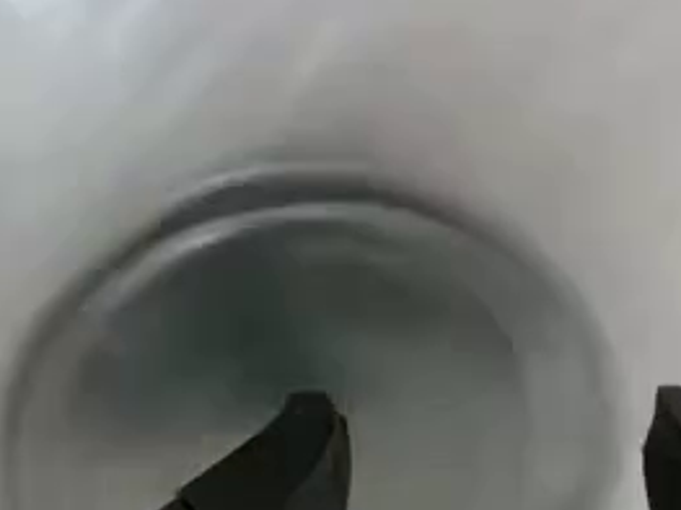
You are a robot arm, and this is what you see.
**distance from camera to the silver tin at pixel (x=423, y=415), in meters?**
0.140

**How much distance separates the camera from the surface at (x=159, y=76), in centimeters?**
13.1

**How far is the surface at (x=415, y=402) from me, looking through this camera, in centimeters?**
13.9

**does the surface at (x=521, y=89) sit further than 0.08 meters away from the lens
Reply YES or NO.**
YES.

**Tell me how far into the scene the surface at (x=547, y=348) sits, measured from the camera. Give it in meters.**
0.146

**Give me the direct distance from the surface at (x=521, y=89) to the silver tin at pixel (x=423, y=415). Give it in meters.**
0.057

